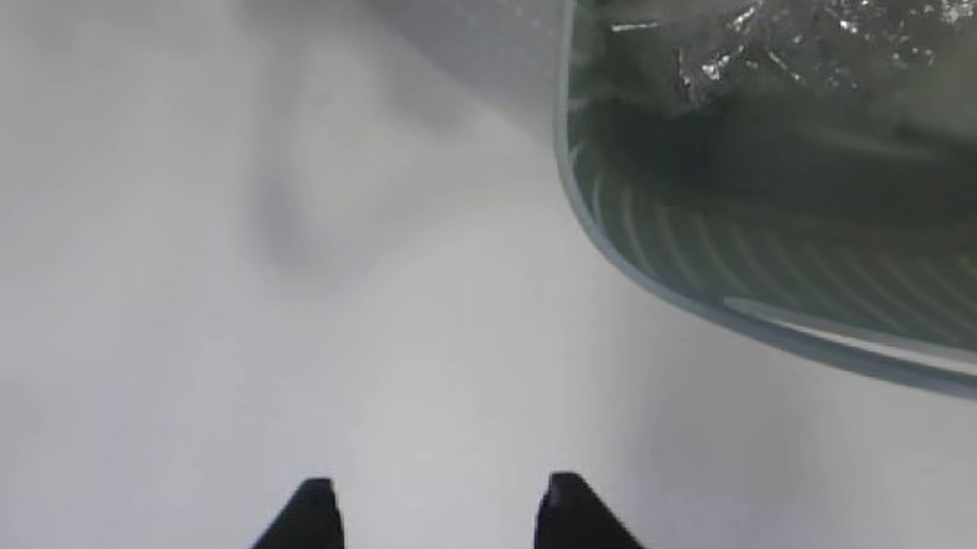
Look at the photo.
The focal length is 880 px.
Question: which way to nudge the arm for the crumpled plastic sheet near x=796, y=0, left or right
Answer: Right

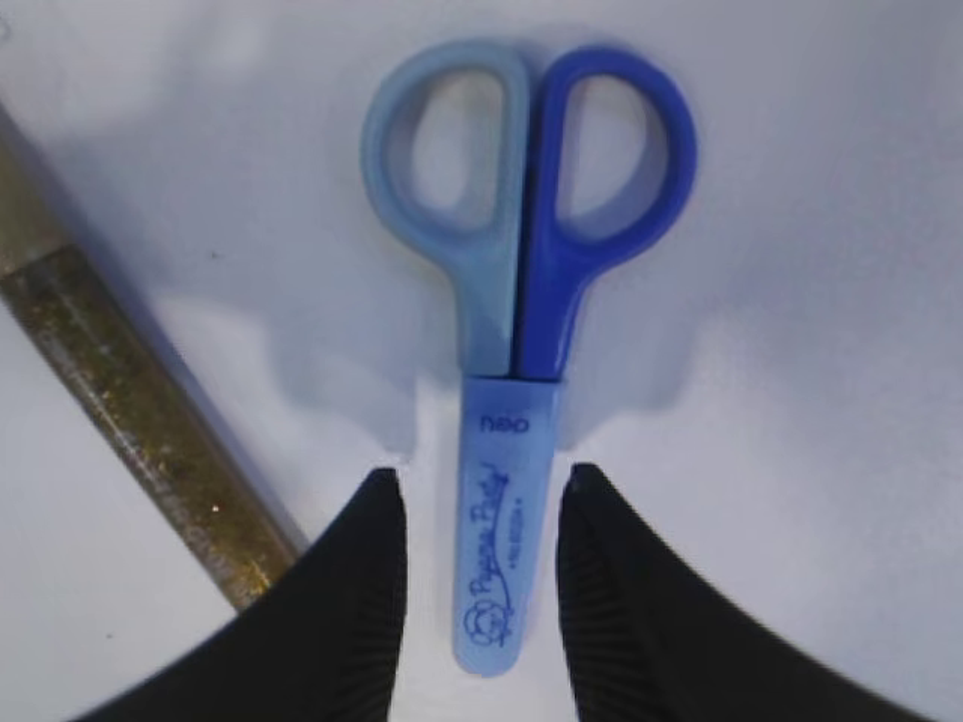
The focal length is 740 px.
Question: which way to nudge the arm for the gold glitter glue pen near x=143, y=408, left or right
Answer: Left

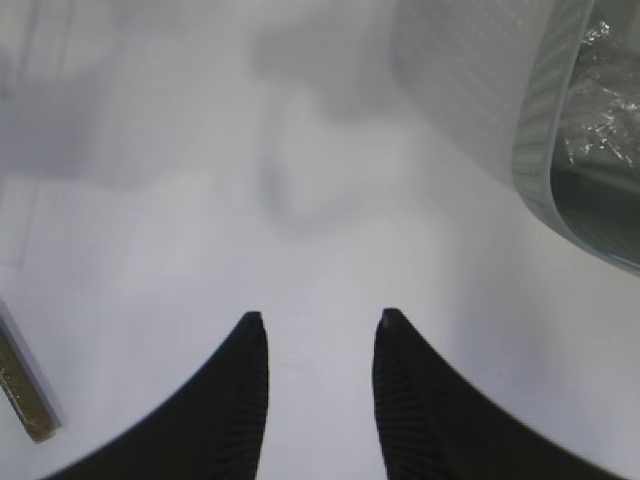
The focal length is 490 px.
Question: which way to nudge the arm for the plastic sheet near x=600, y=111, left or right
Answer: Right

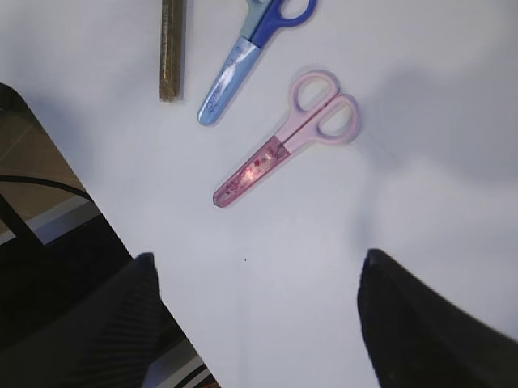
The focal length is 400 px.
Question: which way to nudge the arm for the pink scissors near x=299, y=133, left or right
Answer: Right

